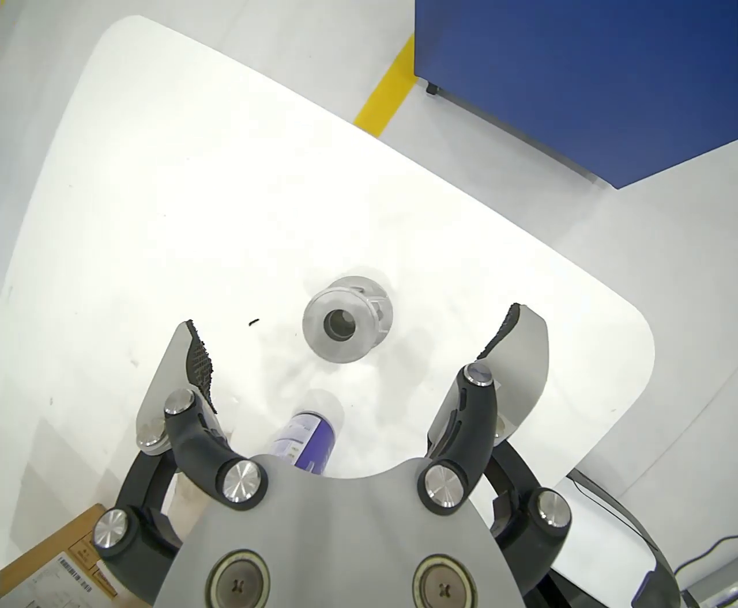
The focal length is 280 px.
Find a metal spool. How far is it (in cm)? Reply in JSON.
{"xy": [345, 325], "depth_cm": 16.5}
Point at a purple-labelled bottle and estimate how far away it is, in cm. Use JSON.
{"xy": [311, 432], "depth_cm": 20.6}
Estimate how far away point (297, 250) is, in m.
0.224
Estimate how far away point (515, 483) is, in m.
0.075
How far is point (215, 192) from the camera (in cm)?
23.3
